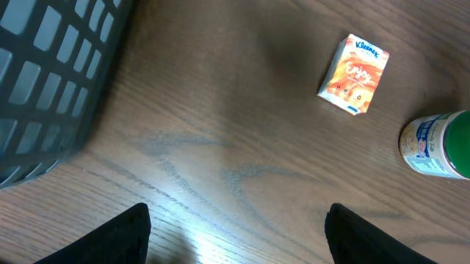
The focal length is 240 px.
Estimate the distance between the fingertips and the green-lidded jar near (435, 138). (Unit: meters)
I'd put it at 0.237m.

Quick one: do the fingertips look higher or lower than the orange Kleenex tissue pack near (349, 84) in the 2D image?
The fingertips are lower in the 2D image.

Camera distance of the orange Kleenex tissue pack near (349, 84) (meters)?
0.249m.

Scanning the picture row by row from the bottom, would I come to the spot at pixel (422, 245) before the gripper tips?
Yes.

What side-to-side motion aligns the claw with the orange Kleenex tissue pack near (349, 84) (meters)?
Close to 0.119m right.

